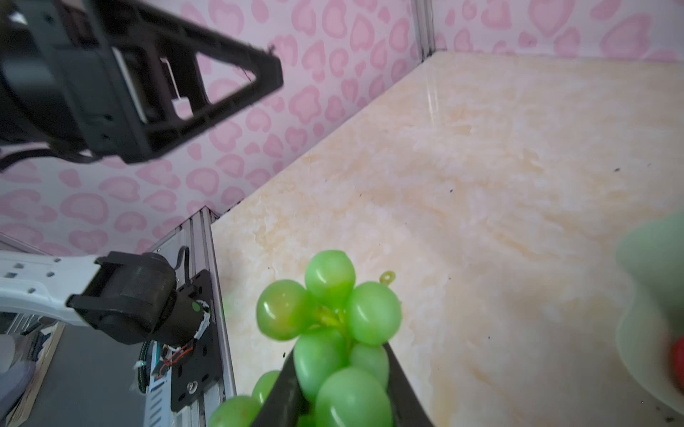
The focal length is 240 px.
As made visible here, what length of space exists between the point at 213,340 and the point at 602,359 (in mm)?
418

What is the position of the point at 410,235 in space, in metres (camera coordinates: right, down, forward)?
(0.097, 0.027, 0.327)

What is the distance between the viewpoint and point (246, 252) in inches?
17.40

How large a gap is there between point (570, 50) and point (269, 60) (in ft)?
1.94

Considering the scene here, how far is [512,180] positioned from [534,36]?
0.36 m

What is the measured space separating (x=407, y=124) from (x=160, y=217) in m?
0.60

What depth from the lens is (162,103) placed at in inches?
4.59

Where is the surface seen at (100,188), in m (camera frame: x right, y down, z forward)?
(-0.498, -0.050, 0.498)

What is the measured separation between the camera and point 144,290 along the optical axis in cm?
27.8

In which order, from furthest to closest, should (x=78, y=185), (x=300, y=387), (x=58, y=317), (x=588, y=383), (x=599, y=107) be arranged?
(x=78, y=185) > (x=599, y=107) > (x=58, y=317) > (x=588, y=383) > (x=300, y=387)

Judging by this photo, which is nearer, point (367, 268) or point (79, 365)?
point (367, 268)

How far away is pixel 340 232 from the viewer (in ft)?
1.25

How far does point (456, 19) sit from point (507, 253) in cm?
58.6

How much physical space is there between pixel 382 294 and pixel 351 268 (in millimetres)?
14

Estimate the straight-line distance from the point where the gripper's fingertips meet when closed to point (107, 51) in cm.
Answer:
14.7

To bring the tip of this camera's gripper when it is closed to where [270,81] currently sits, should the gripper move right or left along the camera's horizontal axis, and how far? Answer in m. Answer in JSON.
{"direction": "left", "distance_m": 0.037}

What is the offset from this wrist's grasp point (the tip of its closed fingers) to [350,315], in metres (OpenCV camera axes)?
(0.005, -0.021, -0.019)

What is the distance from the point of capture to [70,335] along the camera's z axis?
49.5cm

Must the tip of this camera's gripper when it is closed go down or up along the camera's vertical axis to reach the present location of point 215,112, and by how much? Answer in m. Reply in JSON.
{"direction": "up", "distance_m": 0.101}

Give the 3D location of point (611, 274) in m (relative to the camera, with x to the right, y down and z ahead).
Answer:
(0.249, 0.051, 0.219)

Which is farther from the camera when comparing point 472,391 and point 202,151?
point 202,151

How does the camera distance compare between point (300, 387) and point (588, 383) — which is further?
point (588, 383)

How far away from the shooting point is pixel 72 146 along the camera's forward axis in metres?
0.14

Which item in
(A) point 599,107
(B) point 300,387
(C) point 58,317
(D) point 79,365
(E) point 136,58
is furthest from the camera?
(D) point 79,365

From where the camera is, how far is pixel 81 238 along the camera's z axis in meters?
0.52

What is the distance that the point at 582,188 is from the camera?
275 millimetres

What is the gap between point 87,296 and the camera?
0.842 ft
